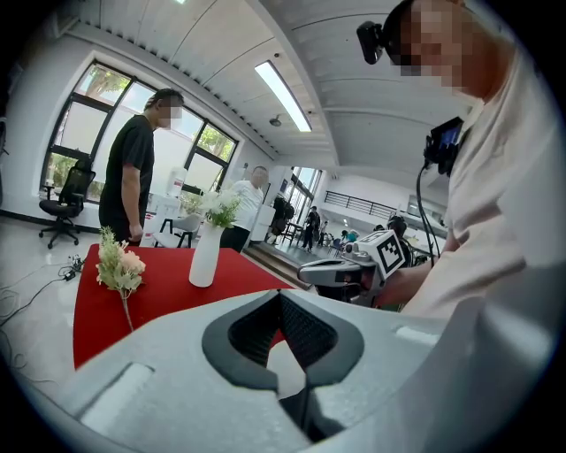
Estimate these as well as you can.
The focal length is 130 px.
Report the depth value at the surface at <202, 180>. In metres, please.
2.73
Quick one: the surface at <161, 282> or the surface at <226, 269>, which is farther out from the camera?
surface at <226, 269>
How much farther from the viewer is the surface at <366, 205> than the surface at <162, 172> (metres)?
2.77
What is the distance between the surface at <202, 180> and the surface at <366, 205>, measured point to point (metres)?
5.61
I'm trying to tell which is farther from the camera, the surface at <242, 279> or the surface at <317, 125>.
surface at <317, 125>
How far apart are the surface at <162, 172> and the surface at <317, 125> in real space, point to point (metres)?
3.05
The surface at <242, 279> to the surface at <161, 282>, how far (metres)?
0.34
